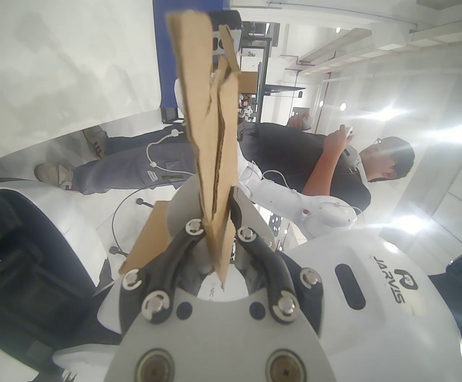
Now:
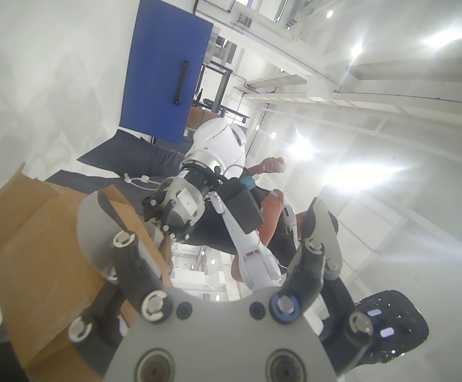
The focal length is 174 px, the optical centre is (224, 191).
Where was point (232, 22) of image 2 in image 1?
[268, 2]
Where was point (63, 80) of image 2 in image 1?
[95, 42]
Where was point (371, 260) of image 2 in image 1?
out of view
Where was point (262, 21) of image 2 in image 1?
out of view
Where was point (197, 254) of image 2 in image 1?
hidden
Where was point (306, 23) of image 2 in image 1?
out of view
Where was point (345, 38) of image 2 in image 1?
out of view
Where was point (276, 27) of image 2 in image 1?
out of view
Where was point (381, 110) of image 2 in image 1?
out of view
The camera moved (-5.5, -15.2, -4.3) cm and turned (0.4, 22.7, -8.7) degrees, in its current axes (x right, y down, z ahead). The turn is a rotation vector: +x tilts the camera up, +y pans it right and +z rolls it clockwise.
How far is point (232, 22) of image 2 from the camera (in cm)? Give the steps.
Same point in image 1: (268, 2)
Lens distortion: too large to triangulate
Depth by eye ≈ 480.1 cm
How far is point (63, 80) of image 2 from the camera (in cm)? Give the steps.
Same point in image 1: (95, 42)
Lens distortion: too large to triangulate
Depth by eye ≈ 23.3 cm
